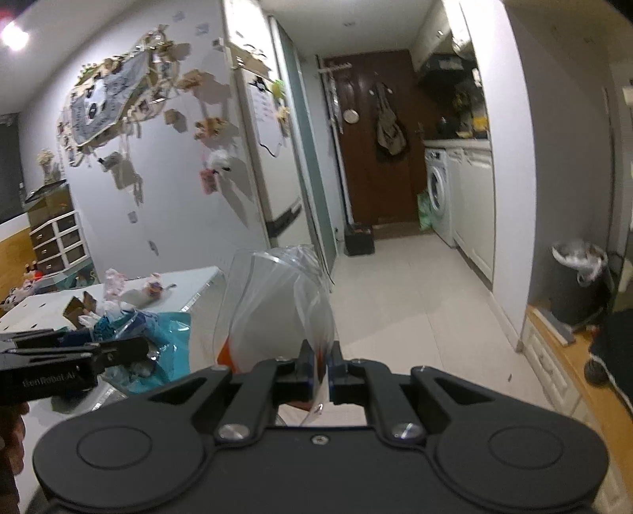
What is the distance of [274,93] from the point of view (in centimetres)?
124.6

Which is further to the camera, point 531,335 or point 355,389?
point 531,335

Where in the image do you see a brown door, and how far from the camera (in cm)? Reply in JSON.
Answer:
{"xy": [372, 150], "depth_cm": 286.3}

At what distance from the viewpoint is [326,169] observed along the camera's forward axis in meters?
2.75

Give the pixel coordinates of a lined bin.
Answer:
(578, 281)

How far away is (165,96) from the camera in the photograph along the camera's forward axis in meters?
0.94

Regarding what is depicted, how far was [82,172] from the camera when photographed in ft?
3.66

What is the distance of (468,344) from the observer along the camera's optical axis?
4.225ft

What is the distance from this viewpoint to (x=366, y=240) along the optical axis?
2.55 meters

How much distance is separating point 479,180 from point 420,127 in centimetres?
159.2

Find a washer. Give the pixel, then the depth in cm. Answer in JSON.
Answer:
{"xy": [437, 198], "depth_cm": 244.6}

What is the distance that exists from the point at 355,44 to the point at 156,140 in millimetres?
2242

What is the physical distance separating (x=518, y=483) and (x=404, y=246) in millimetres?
2716

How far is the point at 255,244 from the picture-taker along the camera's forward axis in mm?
1179

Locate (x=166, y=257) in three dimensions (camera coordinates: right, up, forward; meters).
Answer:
(-0.749, 0.079, 1.261)

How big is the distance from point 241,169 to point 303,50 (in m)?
2.00

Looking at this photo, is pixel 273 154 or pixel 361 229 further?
pixel 361 229

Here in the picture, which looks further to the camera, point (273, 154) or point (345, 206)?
point (345, 206)

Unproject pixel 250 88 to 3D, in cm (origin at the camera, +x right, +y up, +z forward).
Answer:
(-29.6, 74.4, 98.3)

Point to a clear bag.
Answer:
(277, 312)

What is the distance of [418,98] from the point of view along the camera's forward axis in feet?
8.48
